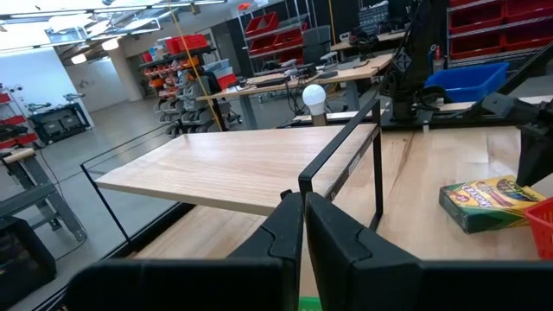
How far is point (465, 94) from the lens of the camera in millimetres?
1527

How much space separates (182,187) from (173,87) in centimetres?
303.3

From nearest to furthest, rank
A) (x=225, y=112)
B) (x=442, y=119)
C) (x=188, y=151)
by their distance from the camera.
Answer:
(x=188, y=151)
(x=442, y=119)
(x=225, y=112)

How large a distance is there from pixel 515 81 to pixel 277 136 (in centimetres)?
49.6

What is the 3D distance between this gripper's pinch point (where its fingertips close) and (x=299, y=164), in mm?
196

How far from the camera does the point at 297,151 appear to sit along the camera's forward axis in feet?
1.115

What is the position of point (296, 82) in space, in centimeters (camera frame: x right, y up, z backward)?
(13.6, 57.3, -212.2)

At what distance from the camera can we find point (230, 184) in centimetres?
30.7

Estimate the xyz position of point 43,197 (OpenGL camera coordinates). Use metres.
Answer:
(-1.790, -0.300, -2.103)

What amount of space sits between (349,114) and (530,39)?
11.667ft

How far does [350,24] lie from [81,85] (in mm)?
4111

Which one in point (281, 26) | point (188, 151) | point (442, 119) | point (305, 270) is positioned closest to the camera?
point (305, 270)

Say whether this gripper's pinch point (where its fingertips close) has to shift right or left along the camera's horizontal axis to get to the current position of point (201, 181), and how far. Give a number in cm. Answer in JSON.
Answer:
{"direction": "left", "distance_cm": 10.2}

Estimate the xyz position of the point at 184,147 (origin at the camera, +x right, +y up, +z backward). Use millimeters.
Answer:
(-167, 19, -495)

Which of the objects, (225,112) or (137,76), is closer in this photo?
(225,112)

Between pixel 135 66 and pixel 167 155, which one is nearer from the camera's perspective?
pixel 167 155

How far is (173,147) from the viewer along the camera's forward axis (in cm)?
51.5

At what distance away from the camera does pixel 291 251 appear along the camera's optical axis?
0.206 ft

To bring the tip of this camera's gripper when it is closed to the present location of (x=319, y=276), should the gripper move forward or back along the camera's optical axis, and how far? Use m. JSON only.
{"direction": "back", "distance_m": 0.024}

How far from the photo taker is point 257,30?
4.411 m

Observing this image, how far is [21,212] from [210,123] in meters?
1.792

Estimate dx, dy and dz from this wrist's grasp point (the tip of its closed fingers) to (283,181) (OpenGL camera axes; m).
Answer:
(-0.005, -0.005, -0.170)

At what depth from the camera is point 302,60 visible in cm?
401.4

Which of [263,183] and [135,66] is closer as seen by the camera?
[263,183]

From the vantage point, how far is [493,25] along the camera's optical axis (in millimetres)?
3140

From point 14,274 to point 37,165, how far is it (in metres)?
0.779

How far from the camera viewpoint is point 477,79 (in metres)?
1.721
